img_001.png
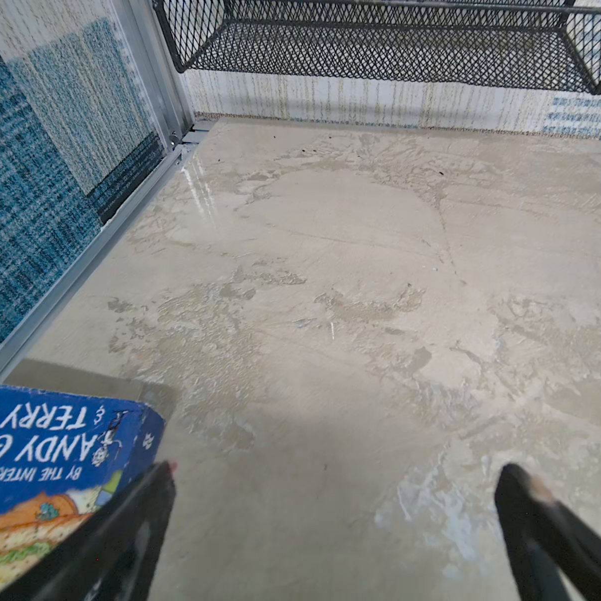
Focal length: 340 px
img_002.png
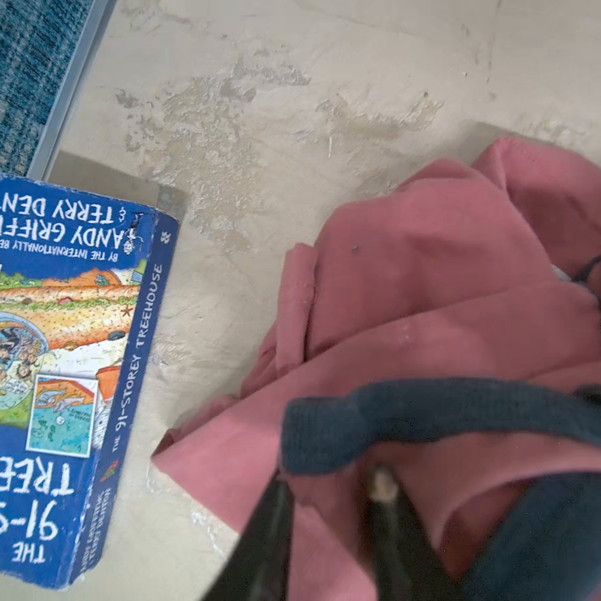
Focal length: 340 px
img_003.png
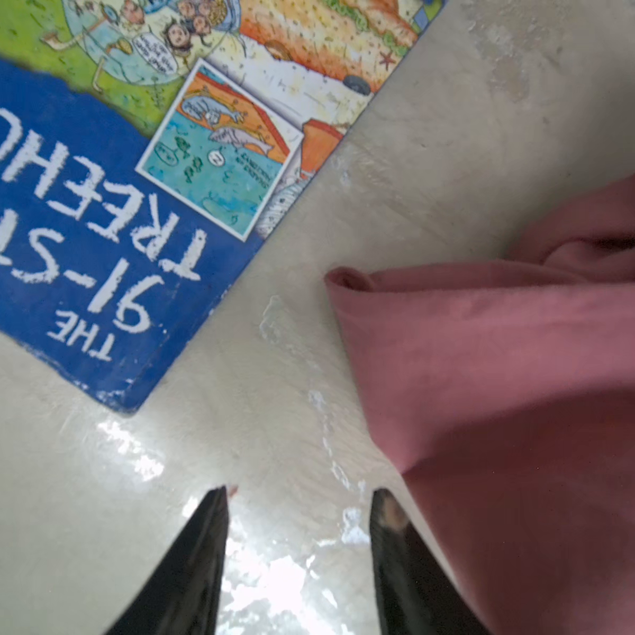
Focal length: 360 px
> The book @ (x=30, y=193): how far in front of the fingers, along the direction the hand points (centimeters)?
Approximately 4.5 cm.
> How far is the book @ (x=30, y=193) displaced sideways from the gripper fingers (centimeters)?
Close to 7.5 cm to the left.
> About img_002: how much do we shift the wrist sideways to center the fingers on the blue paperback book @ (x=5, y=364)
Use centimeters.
Maybe 18.2 cm to the left.
